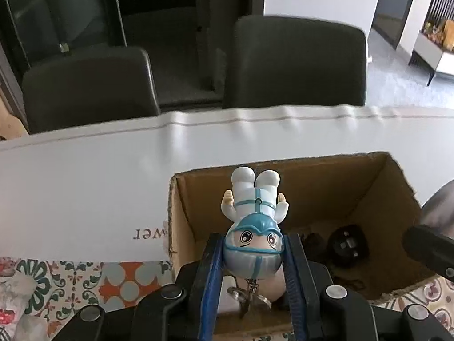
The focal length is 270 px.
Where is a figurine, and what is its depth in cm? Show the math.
Position in the image: (254, 206)
Endpoints: (224, 238), (283, 245)
Span in the image = sqrt((283 - 224)^2 + (245 - 238)^2) = 59 px
Physical span ≈ 2.5 cm
Depth = focal length * physical span / span in the image = 270 * 2.5 / 59 = 11.4 cm
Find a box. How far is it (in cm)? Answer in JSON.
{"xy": [365, 190], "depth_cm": 33.2}
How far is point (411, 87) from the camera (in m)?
2.049
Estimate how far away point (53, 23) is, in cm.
102.8
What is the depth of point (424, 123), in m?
0.564
